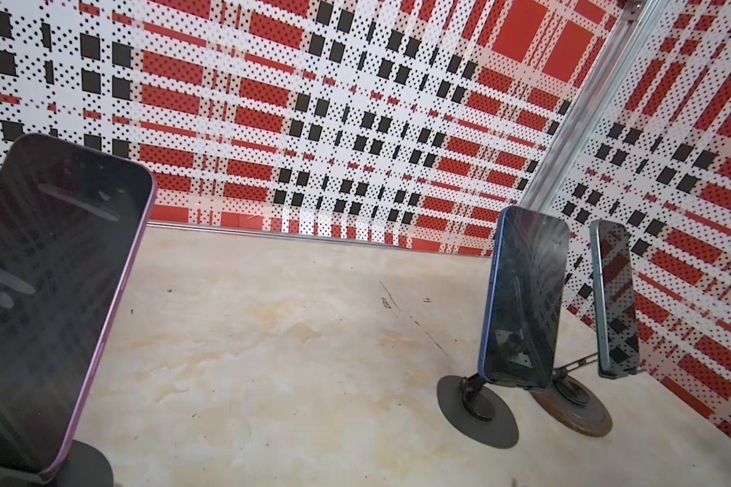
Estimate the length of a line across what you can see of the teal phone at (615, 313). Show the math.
Real span ≈ 14.9 cm
Edge pixels: (608, 220), (620, 376)
Apparent span = √((620 − 608)² + (376 − 220)²) = 156 px
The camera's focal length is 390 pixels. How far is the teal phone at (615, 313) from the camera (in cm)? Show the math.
Depth = focal length × real span ÷ apparent span = 390 × 14.9 ÷ 156 = 37.2 cm
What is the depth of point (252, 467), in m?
0.27
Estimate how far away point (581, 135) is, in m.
0.69
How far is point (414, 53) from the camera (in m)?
0.55
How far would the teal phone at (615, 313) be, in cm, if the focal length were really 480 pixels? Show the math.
Depth = focal length × real span ÷ apparent span = 480 × 14.9 ÷ 156 = 45.8 cm
